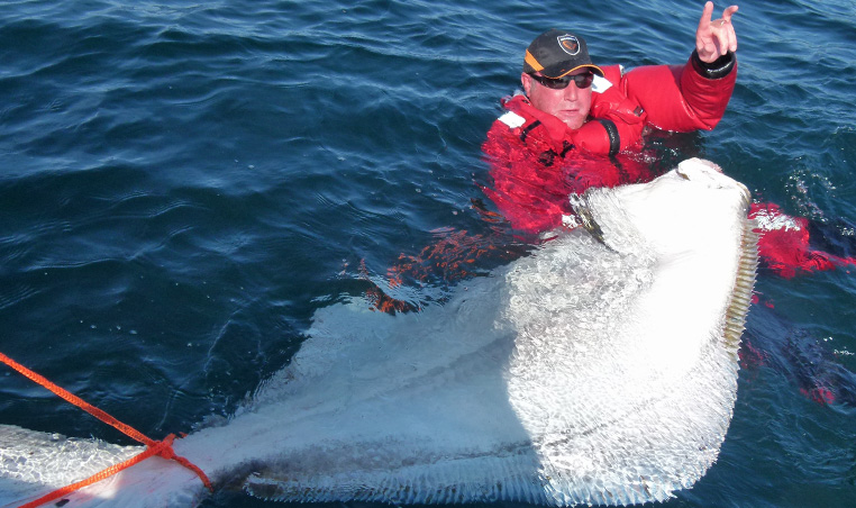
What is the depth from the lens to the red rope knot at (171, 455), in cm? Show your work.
Opposite edges: (169, 434), (212, 490)
Real span across the line of sight: about 32.5 cm
Span in the image = sqrt((212 - 169)^2 + (490 - 434)^2) = 71 px
Focal length: about 640 px
Distance = focal length * real span / span in the image = 640 * 32.5 / 71 = 293.0 cm
